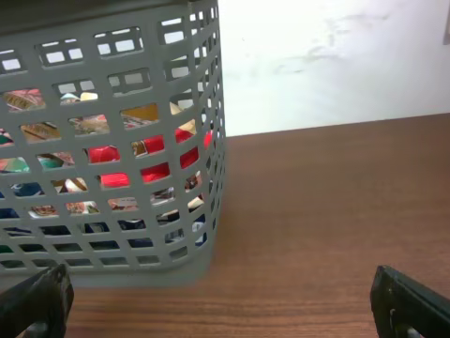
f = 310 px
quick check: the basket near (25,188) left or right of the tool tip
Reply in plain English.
With the gripper as reference, the basket sits to the left.
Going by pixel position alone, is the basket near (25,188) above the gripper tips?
Yes.
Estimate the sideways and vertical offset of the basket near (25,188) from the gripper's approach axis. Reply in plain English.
The sideways and vertical offset from the gripper's axis to the basket near (25,188) is 15.8cm left and 4.3cm down.
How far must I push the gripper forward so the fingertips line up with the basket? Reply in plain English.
Counting only the direction the gripper points, the basket is ahead of the jaw tips by 13.9cm.
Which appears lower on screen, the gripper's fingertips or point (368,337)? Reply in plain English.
Point (368,337) is lower in the 2D image.
